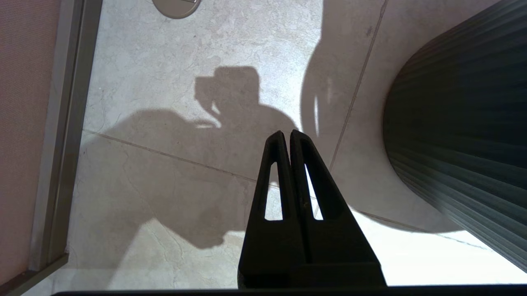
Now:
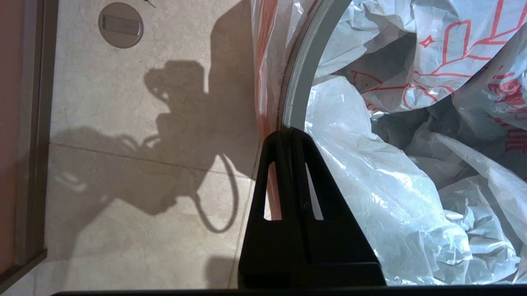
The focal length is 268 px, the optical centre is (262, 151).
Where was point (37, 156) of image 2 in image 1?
[66, 144]
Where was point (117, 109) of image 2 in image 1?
[161, 95]
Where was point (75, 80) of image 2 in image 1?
[117, 56]
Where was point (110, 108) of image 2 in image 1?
[153, 93]
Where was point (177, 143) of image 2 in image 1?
[228, 144]
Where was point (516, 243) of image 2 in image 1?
out of view
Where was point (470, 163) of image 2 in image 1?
out of view
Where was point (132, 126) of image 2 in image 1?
[176, 117]
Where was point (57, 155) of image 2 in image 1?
[89, 145]
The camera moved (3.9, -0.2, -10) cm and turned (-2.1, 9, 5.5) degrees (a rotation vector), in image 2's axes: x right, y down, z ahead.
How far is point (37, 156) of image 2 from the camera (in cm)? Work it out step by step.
Match in image 1: (66, 144)
Lens distortion: small
Corrected for the turn = (66, 144) rotated by (2.1, -9, -5.5) degrees = (-8, 156)
Disparity in x = -8 - 37 = -45 px
Pixels from centre = -8 - 262 = -270 px
Depth = (focal length × move right - pixels from centre × move ahead) / disparity = (268 × 3.9 - (-270) × (-10)) / (-45) = (1045.2 - 2700) / (-45) = -1654.8 / (-45) = 36.8 cm
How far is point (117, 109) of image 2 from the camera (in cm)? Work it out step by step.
Match in image 1: (161, 95)
Lens distortion: small
Corrected for the turn = (161, 95) rotated by (2.1, -9, -5.5) degrees = (102, 93)
Disparity in y = 93 - 109 = -16 px
Pixels from centre = 93 - 151 = -58 px
Depth = (focal length × move down - pixels from centre × move ahead) / disparity = (268 × (-0.2) - (-58) × (-10)) / (-16) = (-53.6 - 580) / (-16) = -633.6 / (-16) = 39.6 cm
